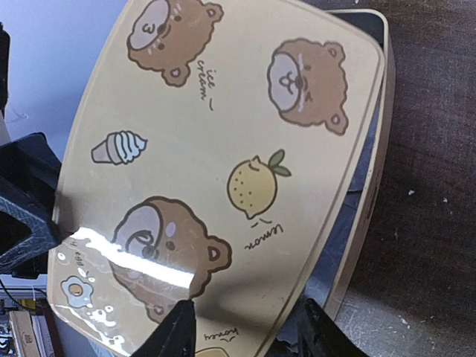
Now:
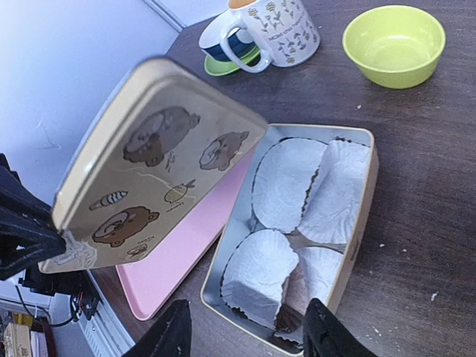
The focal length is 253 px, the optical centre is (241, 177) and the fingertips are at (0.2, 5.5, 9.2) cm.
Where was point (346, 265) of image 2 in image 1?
[361, 227]
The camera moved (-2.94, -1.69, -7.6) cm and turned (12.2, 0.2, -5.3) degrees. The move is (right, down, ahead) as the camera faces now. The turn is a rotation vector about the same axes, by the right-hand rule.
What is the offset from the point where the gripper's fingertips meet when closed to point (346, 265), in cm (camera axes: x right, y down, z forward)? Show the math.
Match in image 1: (361, 227)
Lens distortion: too large to triangulate
Estimated depth ≈ 17.3 cm
Right of the camera ≈ 8.0 cm
Down from the camera ≈ 6.7 cm
From the fingertips = (right, down, depth) − fingertips = (8.0, 6.7, 17.3) − (0.2, 5.5, 9.2) = (7.8, 1.2, 8.1) cm
Would the fingertips close on that exact spot? no
